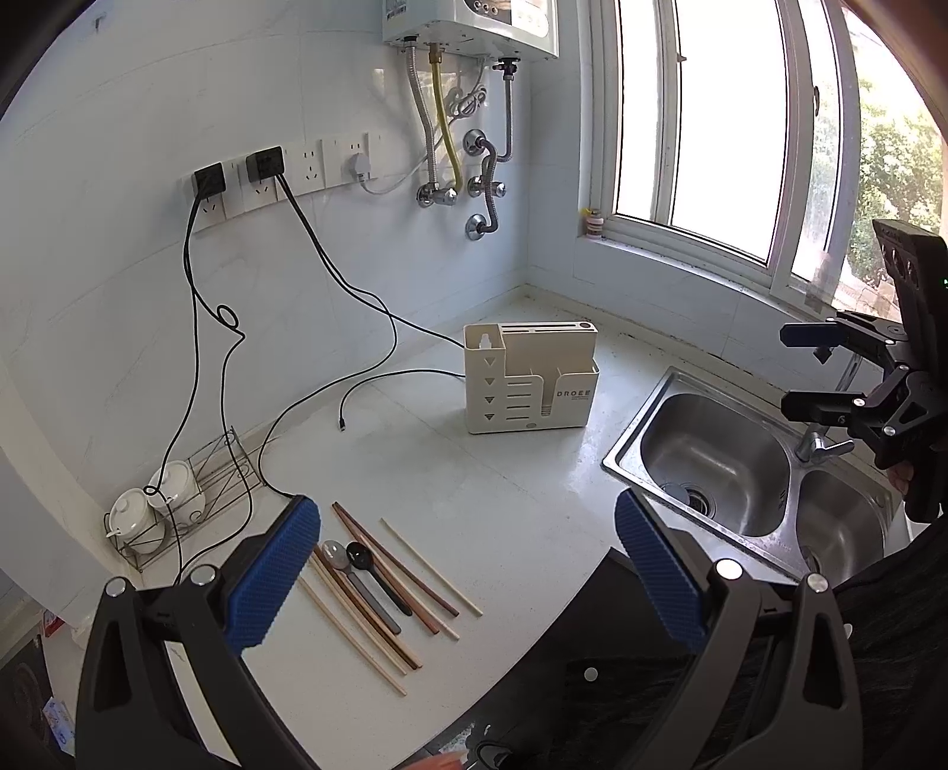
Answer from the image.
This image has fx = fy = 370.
the long pale wooden chopstick at (386, 525) depth (from camera) (inches) = 19.1
the cream plastic utensil holder at (534, 378) - width (inches) = 8.2
closer to camera (the cream plastic utensil holder at (534, 378) vs the black spoon at (360, 557)) = black spoon
